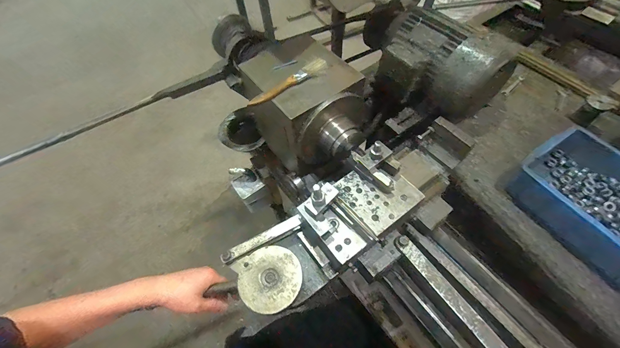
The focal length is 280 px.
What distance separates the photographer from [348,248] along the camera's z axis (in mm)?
422

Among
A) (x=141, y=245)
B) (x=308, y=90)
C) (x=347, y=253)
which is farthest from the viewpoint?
(x=141, y=245)

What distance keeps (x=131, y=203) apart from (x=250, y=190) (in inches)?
53.69

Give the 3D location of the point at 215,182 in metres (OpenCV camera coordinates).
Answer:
(-0.554, 0.052, 1.621)

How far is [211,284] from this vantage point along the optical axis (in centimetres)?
44.3

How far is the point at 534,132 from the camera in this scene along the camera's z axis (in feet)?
2.010

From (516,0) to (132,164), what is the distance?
86.50 inches

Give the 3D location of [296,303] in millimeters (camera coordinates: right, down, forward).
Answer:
(-22, 208, 441)

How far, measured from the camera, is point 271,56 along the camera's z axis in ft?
1.827

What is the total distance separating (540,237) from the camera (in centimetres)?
50.0

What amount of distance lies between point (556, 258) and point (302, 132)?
0.495m

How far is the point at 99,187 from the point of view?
182.9 cm

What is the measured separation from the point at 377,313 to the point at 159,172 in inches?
66.12

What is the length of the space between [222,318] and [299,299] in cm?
101.8

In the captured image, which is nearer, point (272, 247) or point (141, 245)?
point (272, 247)

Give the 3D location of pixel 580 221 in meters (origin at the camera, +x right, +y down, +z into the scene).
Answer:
(0.465, 0.082, 0.474)

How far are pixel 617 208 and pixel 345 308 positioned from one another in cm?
61.2

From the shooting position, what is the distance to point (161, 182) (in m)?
1.754

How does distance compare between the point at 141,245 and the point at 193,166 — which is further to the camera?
the point at 193,166

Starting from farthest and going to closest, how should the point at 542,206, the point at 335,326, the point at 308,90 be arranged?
the point at 335,326 > the point at 542,206 > the point at 308,90

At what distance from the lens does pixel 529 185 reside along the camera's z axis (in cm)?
52.4

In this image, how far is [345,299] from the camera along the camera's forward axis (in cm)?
77.8
